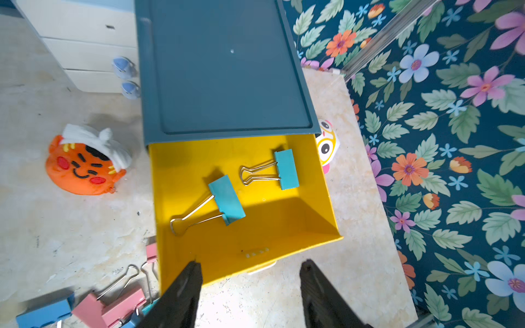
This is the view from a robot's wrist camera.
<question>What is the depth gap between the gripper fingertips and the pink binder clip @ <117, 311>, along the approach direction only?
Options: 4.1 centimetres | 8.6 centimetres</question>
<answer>8.6 centimetres</answer>
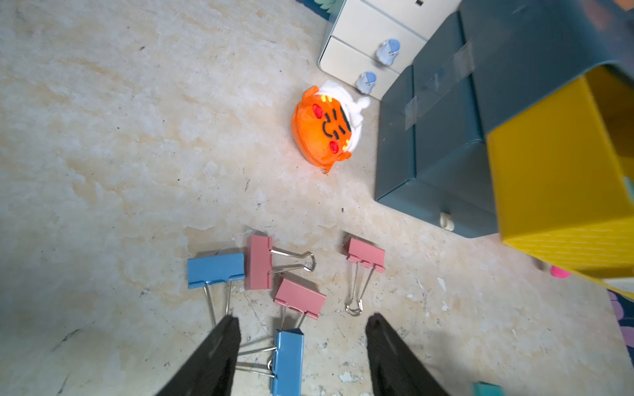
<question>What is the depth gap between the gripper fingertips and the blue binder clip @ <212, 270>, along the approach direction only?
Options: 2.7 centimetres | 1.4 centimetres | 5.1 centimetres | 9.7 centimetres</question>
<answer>9.7 centimetres</answer>
